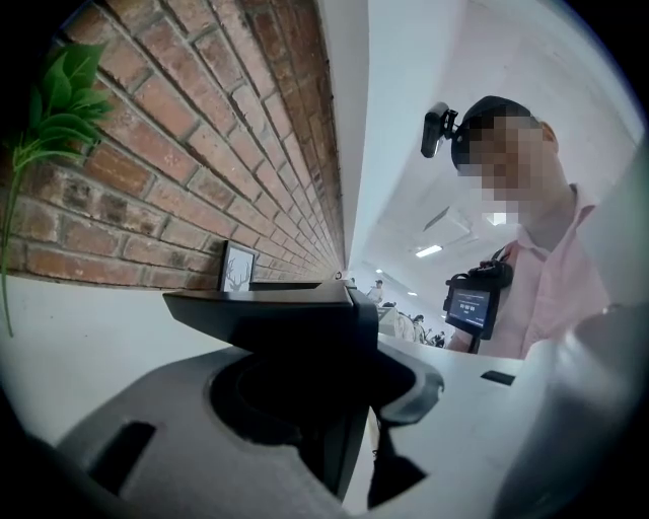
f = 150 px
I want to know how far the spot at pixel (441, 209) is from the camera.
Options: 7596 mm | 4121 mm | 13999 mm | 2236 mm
2236 mm
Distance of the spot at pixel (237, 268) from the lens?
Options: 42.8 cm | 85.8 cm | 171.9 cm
42.8 cm
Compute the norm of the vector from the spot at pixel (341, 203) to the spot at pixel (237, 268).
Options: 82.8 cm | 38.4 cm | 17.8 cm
82.8 cm
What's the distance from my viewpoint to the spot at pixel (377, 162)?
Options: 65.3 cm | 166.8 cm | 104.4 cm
65.3 cm
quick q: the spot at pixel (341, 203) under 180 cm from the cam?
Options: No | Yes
Yes
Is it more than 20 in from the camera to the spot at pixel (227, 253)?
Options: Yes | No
No
